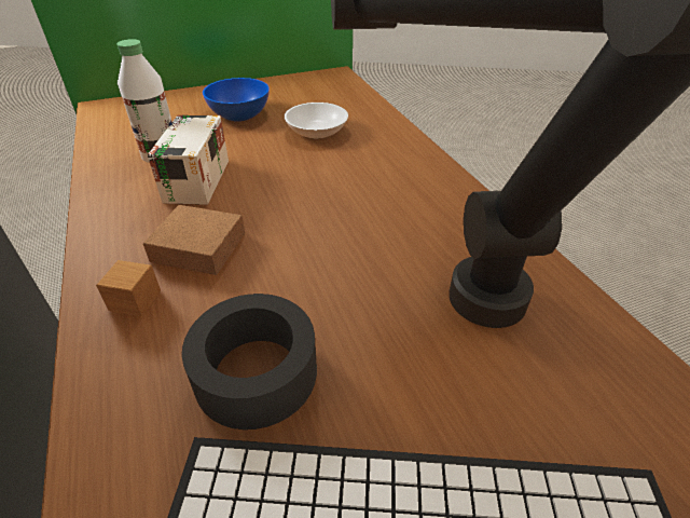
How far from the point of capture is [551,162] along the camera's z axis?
31.5 centimetres

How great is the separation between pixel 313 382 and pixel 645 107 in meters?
0.319

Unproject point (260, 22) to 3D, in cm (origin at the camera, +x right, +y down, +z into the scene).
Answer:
(-17.0, -47.4, 93.1)

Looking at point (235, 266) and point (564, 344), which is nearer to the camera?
point (564, 344)

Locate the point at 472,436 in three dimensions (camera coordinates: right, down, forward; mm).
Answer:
(107, 149, 389)

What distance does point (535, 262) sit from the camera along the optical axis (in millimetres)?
554

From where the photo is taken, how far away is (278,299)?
44.1cm

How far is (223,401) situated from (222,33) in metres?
0.798

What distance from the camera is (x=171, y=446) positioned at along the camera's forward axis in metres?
0.382

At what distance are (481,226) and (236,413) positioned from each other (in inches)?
10.38

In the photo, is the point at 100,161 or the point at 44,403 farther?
the point at 44,403

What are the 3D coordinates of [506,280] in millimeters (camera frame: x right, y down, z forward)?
(157, 20, 452)

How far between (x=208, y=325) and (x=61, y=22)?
28.37 inches

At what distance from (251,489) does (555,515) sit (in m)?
0.219

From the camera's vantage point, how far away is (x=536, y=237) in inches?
16.17

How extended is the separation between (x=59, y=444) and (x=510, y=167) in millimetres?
2454

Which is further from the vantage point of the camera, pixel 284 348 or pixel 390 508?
pixel 284 348

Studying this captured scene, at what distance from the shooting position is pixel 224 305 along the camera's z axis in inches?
17.11

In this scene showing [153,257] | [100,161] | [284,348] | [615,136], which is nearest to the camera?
[615,136]

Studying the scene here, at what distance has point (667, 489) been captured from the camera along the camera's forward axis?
1.173ft

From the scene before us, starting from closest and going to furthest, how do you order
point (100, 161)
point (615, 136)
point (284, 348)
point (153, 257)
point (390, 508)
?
1. point (615, 136)
2. point (390, 508)
3. point (284, 348)
4. point (153, 257)
5. point (100, 161)

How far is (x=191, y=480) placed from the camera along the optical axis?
0.345 meters

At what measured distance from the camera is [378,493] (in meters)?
0.338
